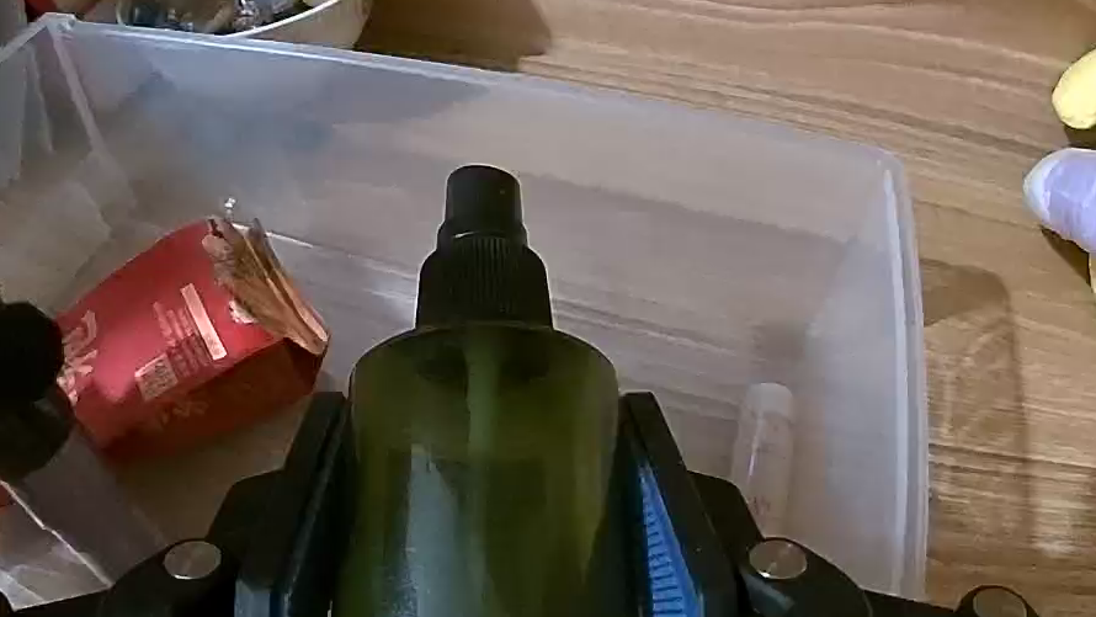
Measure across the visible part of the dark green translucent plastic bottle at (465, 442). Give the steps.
Actual size ≈ 3.5 cm
Edge pixels: (353, 440), (613, 446)
Size in pixels = √((613 − 353)² + (446 − 440)²) = 260 px
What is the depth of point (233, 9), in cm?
25.5
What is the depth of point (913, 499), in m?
0.096
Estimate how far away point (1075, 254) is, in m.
0.223
